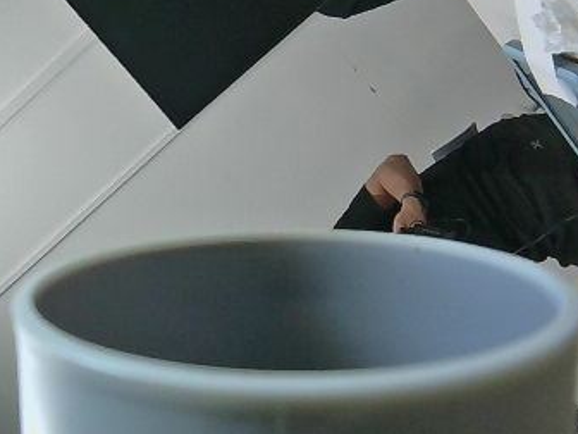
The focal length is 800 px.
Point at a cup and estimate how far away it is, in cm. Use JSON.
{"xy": [338, 405], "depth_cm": 9.2}
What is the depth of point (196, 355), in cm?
15.6
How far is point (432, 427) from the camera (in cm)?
9.3
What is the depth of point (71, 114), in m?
2.730
